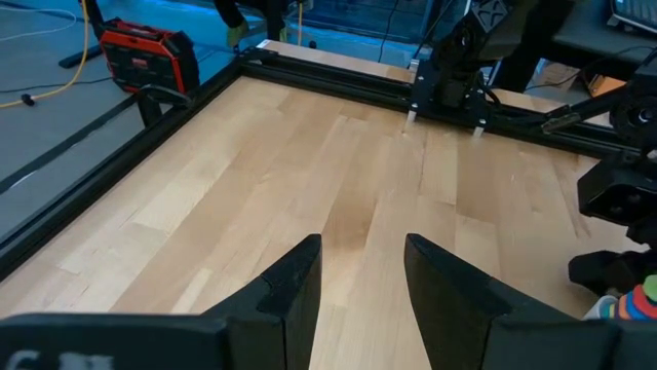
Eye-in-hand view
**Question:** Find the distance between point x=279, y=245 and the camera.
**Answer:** 34 cm.

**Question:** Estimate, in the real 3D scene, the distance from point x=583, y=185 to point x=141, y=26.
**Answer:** 228 cm.

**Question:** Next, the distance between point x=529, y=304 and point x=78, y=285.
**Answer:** 35 cm.

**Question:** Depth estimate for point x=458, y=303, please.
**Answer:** 7 cm.

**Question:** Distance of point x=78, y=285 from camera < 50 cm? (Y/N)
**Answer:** Y.

